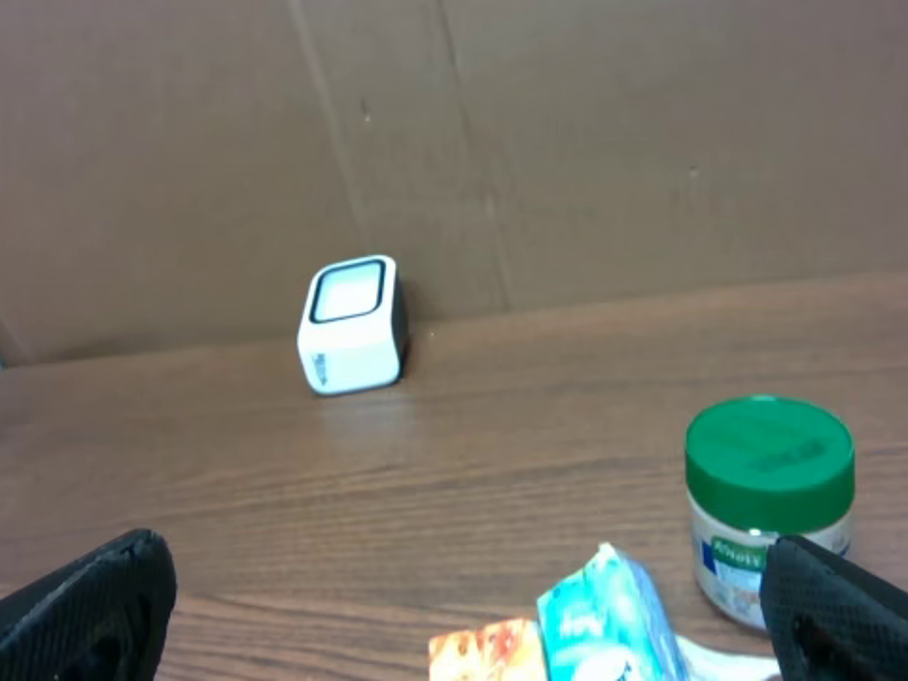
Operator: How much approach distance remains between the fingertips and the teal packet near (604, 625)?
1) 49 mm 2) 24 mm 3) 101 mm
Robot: 3
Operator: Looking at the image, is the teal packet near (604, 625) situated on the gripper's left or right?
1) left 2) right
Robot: 2
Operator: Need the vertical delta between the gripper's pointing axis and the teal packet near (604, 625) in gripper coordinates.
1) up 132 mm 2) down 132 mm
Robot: 2
